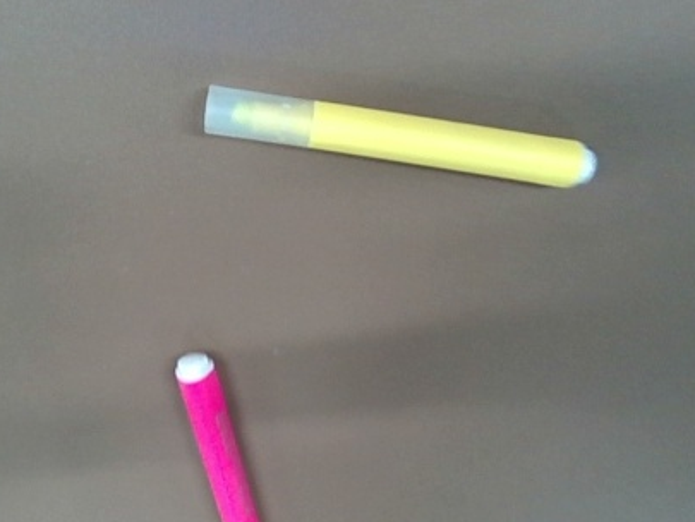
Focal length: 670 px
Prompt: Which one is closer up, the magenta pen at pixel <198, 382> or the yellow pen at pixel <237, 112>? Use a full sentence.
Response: Between the magenta pen at pixel <198, 382> and the yellow pen at pixel <237, 112>, the one that comes first in depth is the yellow pen.

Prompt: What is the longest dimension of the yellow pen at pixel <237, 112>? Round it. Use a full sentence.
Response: Physically, the yellow pen at pixel <237, 112> is about 5 inches in length.

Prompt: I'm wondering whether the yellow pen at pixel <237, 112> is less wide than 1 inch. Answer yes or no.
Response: yes

